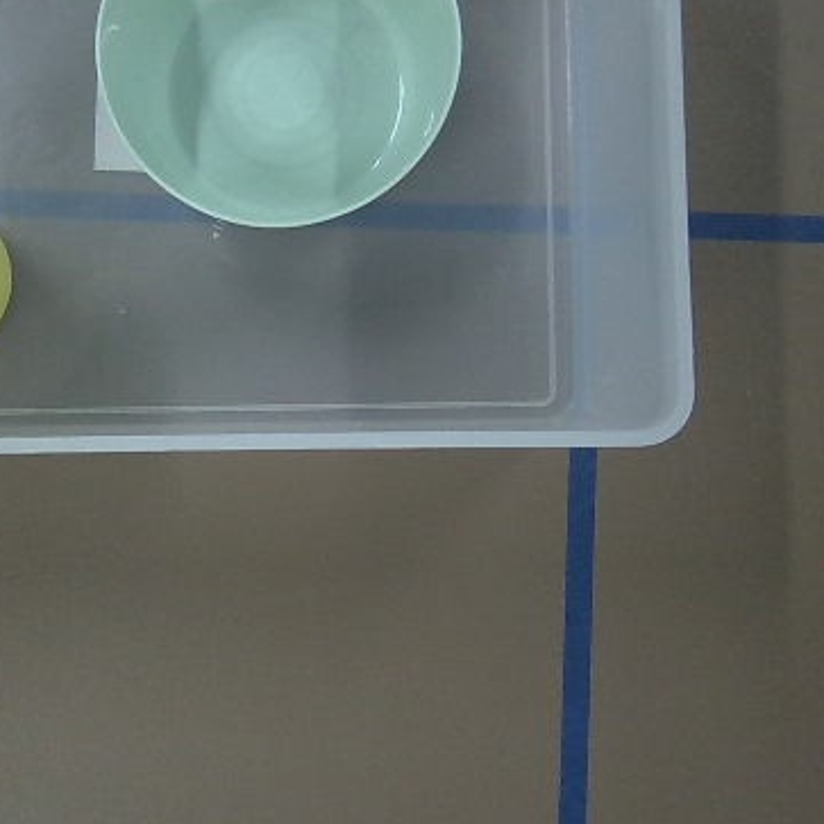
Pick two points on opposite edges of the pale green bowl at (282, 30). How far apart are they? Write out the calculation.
Real span ~ 11.9 cm
Opposite edges: (98, 54), (459, 54)
Span in pixels = 459 - 98 = 361 px
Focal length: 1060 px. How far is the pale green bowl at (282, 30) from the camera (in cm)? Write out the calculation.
Distance from the camera = focal length * real span / span in pixels = 1060 * 11.9 / 361 = 34.9 cm
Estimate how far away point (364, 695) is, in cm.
38.1
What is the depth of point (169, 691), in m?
0.382
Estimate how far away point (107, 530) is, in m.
0.384
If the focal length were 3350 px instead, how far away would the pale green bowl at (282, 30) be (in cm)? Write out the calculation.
Distance from the camera = focal length * real span / span in pixels = 3350 * 11.9 / 361 = 110.4 cm
